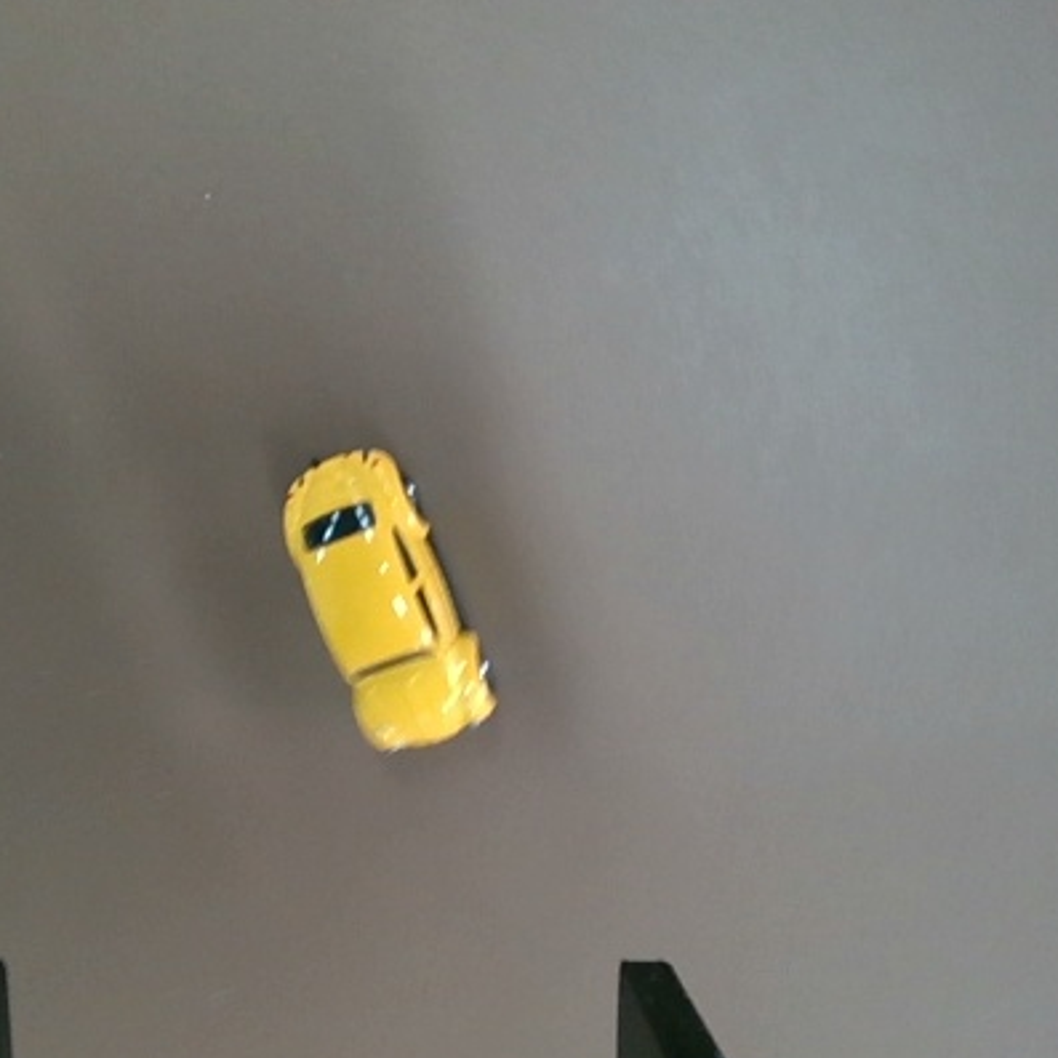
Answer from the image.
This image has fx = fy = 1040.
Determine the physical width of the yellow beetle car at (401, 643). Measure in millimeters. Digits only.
46
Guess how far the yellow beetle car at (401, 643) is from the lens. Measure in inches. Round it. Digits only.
13
